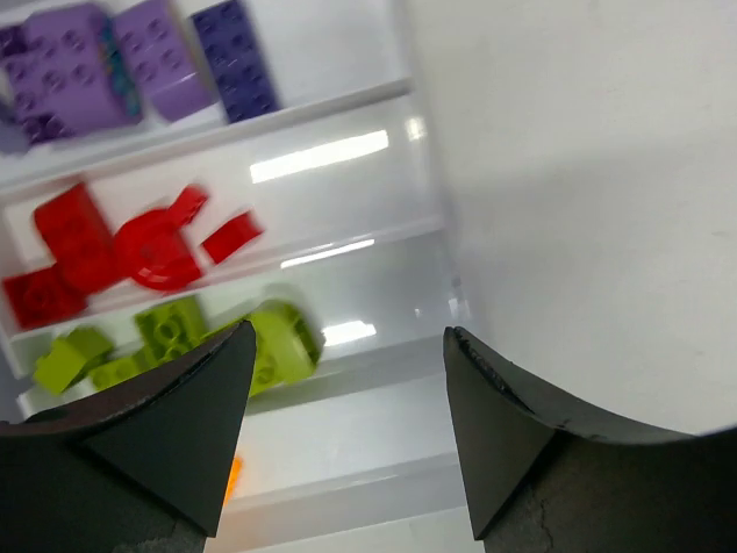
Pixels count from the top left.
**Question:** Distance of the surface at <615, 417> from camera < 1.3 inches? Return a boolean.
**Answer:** False

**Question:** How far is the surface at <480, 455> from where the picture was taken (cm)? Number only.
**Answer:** 10.3

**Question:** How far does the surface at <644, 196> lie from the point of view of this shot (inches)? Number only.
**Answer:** 10.7

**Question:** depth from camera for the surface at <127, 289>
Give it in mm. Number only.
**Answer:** 286

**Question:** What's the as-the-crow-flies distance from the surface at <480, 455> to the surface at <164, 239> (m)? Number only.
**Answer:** 0.227

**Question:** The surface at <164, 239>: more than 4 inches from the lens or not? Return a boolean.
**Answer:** True

